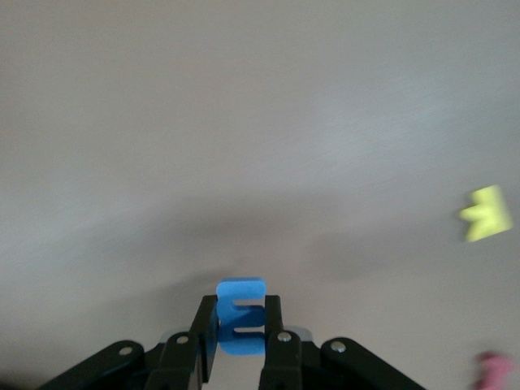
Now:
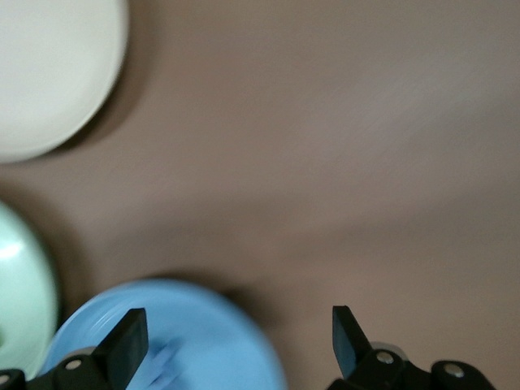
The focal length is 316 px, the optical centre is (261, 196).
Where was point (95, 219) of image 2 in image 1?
out of view
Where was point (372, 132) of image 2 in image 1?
[134, 271]
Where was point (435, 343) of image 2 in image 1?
out of view
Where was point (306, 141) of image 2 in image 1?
[72, 279]
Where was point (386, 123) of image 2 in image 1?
[147, 263]
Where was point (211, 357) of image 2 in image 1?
out of view
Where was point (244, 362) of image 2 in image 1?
out of view
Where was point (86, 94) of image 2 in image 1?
out of view
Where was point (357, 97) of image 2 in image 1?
[117, 236]
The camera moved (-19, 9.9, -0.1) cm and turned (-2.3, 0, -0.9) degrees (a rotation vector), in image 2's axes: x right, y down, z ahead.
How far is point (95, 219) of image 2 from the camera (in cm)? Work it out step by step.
Match in image 1: out of view, so can't triangulate
Depth by eye ≈ 27.3 cm
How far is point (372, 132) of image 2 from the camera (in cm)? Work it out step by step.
Match in image 1: (134, 271)
Lens distortion: small
With the camera's turn undone = (134, 271) rotated by (2.3, 0, 0.9) degrees = (134, 256)
Shift in x = 134 − 372 = -238 px
Pixels from centre = 134 − 261 = -127 px
Depth = (focal length × move right − pixels from centre × move ahead) / shift = (316 × (-19) − (-127) × (-0.1)) / (-238) = (-6004 − 12.7) / (-238) = -6016.7 / (-238) = 25.3 cm
